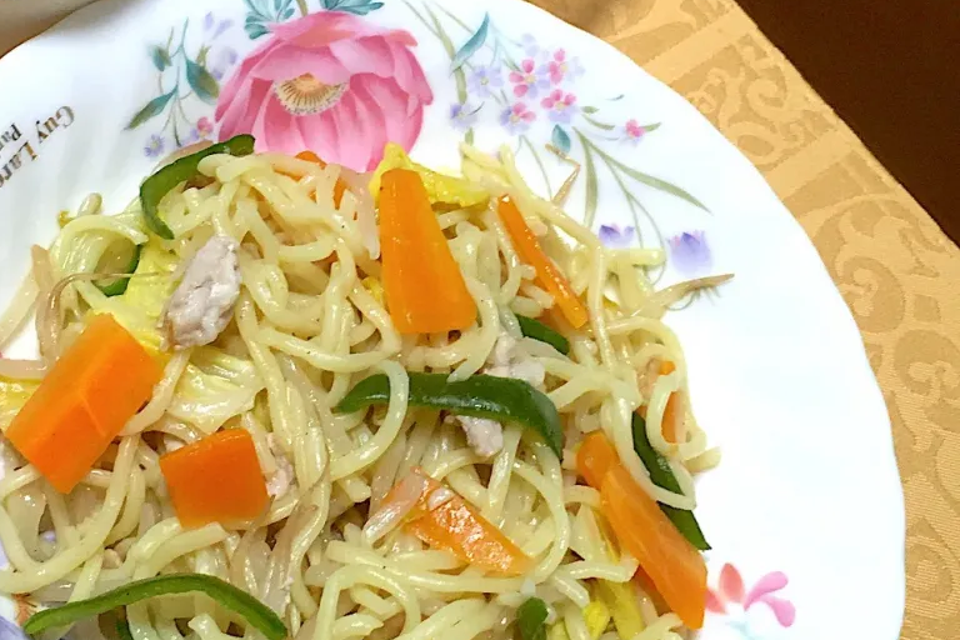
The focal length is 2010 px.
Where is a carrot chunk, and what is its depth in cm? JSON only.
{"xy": [645, 531], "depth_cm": 46.1}
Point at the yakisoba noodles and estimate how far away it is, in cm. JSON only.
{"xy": [366, 491], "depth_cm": 46.0}
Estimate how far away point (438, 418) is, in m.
0.473
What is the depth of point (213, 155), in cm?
48.6
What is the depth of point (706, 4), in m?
0.583
